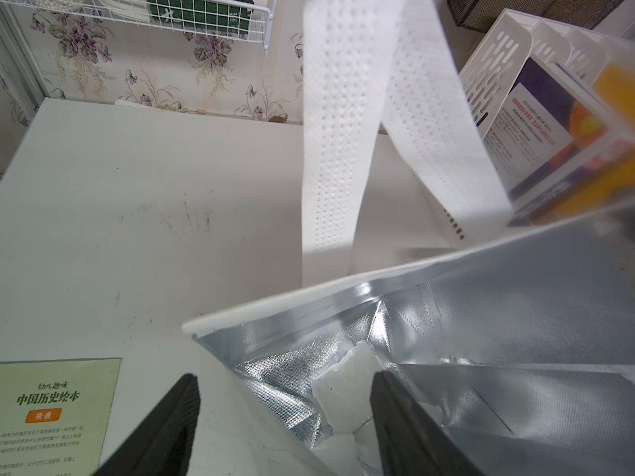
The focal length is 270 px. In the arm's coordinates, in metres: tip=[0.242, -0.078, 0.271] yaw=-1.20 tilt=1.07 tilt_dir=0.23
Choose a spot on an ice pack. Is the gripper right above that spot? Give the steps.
Ice pack: pixel (346, 385)
Spot straight below the gripper: (233, 412)
Error right in the image ≈ 0.128 m
Error up in the image ≈ 0.024 m
Image right, in the arm's axes = (cos(yaw), sin(yaw)) = (cos(-1.20), sin(-1.20)) = (0.362, -0.932)
Image up, in the arm's axes = (-sin(yaw), cos(yaw)) = (0.932, 0.362)
Move = error right * image right + error up * image up = 0.128 * (0.362, -0.932) + 0.024 * (0.932, 0.362) = (0.069, -0.111) m
Goal = tip + move = (0.242, -0.078) + (0.069, -0.111) = (0.311, -0.189) m
Distance to move = sqrt(0.069^2 + (-0.111)^2) = 0.131 m
Lined up (within 0.02 m)? 0.131 >= 0.02, so no
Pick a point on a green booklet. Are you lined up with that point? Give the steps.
Green booklet: pixel (9, 414)
Spot straight below the gripper: (233, 412)
Error right in the image ≈ -0.222 m
Error up in the image ≈ -0.003 m
Image right, in the arm's axes = (cos(yaw), sin(yaw)) = (cos(-1.20), sin(-1.20)) = (0.362, -0.932)
Image up, in the arm's axes = (-sin(yaw), cos(yaw)) = (0.932, 0.362)
Move = error right * image right + error up * image up = -0.222 * (0.362, -0.932) + (-0.003) * (0.932, 0.362) = (-0.083, 0.206) m
Goal = tip + move = (0.242, -0.078) + (-0.083, 0.206) = (0.159, 0.128) m
Distance to move = sqrt((-0.083)^2 + 0.206^2) = 0.222 m
Lined up (within 0.02 m)? 0.222 >= 0.02, so no
